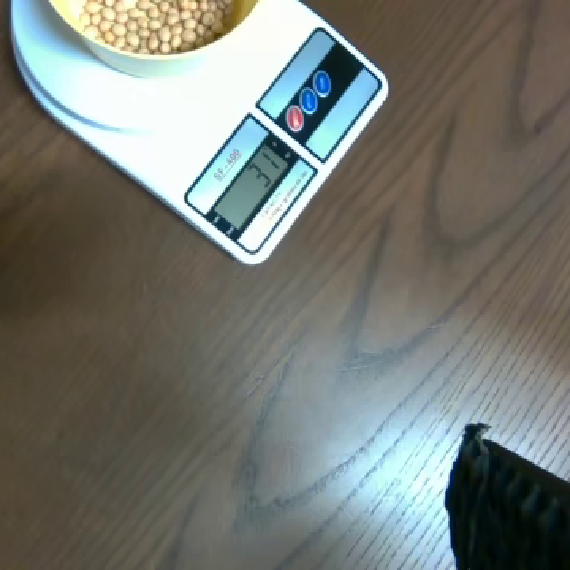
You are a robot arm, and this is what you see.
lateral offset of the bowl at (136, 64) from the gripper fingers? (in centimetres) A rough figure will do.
4 cm to the left
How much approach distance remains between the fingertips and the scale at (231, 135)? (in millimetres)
245 mm
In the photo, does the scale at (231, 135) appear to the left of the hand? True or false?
false
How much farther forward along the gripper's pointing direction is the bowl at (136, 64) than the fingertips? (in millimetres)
213 mm
